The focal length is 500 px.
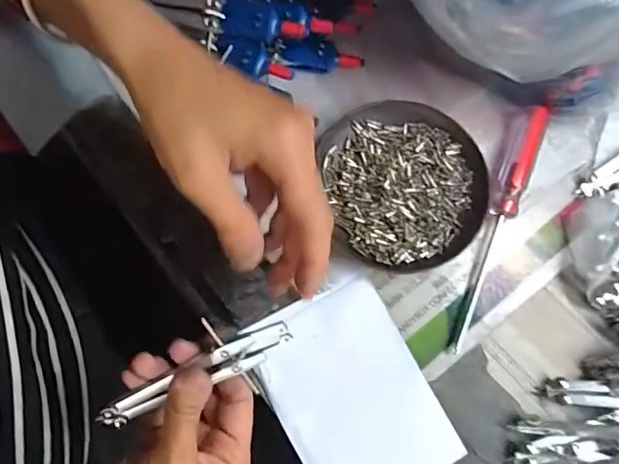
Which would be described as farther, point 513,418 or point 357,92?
point 357,92

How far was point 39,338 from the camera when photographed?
389 mm

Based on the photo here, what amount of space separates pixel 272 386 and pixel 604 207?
0.848 ft

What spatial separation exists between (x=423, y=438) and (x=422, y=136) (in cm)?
20.1

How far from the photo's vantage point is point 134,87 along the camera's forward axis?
0.713 ft

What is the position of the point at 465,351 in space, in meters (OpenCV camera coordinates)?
(0.103, 0.080, 0.329)

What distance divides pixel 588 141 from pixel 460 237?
12.6cm

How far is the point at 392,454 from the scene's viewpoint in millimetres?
314

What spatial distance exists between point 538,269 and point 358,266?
0.410ft

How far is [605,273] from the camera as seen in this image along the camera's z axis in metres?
0.324

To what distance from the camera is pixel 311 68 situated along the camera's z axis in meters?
0.363

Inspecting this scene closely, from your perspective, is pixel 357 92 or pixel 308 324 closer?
pixel 308 324

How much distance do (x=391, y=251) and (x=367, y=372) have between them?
8.2cm

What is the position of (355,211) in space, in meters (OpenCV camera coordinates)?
(0.031, -0.013, 0.332)

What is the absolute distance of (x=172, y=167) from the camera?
0.726 ft

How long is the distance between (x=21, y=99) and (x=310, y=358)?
284 millimetres

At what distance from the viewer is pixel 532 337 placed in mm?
334

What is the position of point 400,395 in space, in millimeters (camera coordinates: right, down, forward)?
(59, 107, 322)

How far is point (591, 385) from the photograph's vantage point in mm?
316

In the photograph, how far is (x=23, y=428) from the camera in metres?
0.360
